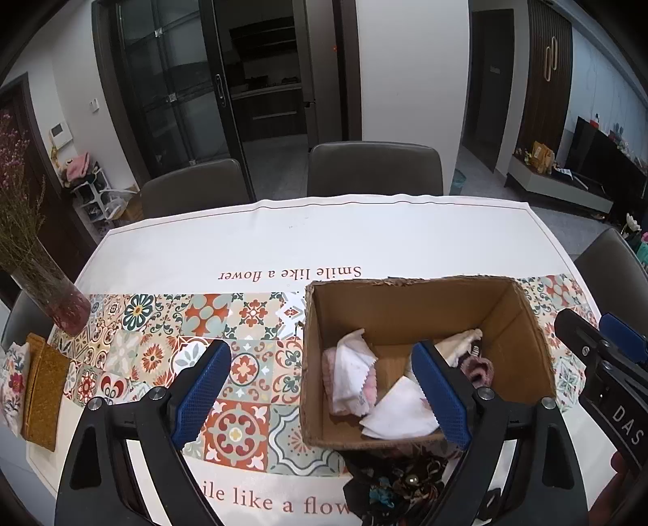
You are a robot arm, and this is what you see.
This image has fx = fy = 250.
(1) In the actual world, the dining table seen at column 284, row 243 is how far from the surface at column 130, row 143, in cm? Number only.
Solution: 166.2
(2) How far into the scene is the surface at column 362, row 133, counting from the camera, in cm? Number only.
Solution: 120.3
(3) I need to know if the surface at column 500, row 257 is closer than 18 cm to the camera.
Solution: nope
(4) I'm wondering how far the surface at column 153, row 164 is from the patterned tablecloth seen at column 251, row 243. (in cm) Number only.
Solution: 160.7
(5) Are the camera and the dining table seen at column 284, row 243 separated by more than 30 cm?
Solution: yep
(6) how far away is the patterned tablecloth seen at column 251, row 243 from the camera in this shot
(in cm) Number only.
Solution: 52.9
